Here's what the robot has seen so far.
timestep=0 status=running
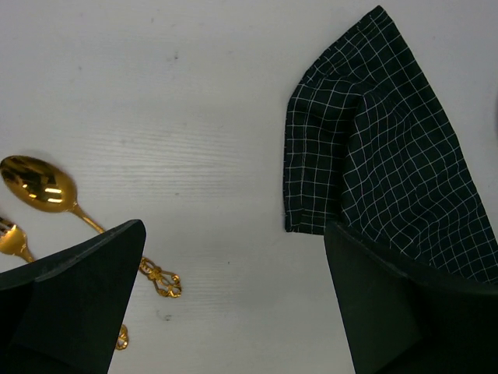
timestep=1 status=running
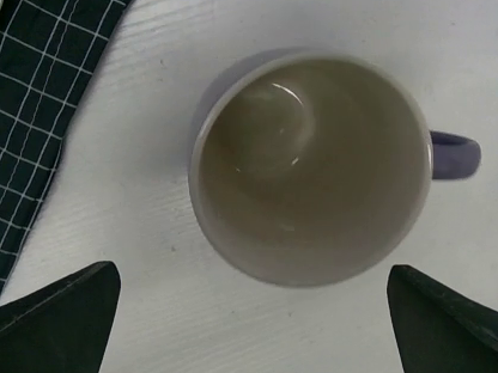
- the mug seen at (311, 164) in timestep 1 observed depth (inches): 9
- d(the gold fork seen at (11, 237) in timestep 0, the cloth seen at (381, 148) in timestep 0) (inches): 15
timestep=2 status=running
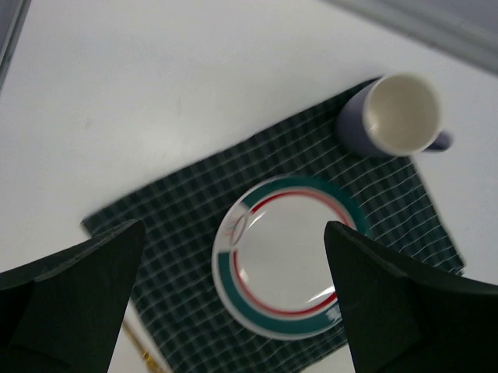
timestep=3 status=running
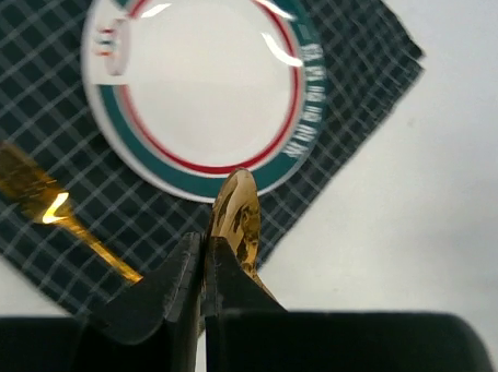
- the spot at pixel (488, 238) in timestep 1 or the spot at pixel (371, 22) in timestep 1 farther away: spot at pixel (488, 238) in timestep 1
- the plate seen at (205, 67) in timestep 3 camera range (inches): 13
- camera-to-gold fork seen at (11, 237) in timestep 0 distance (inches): 11
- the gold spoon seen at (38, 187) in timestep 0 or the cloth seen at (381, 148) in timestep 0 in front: gold spoon
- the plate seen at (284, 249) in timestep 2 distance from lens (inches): 15
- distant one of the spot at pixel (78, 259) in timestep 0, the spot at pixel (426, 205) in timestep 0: spot at pixel (426, 205) in timestep 0
